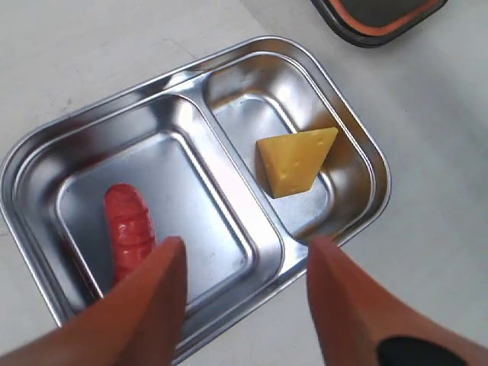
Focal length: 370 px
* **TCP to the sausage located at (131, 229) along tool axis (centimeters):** 11.1
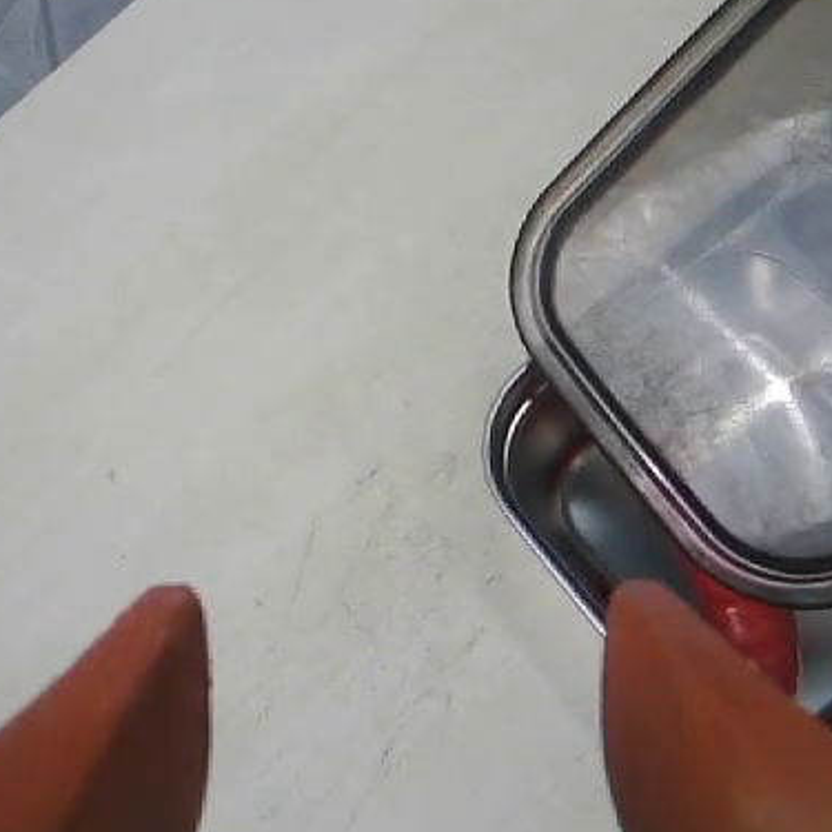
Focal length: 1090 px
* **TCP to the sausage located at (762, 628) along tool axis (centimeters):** 19.5
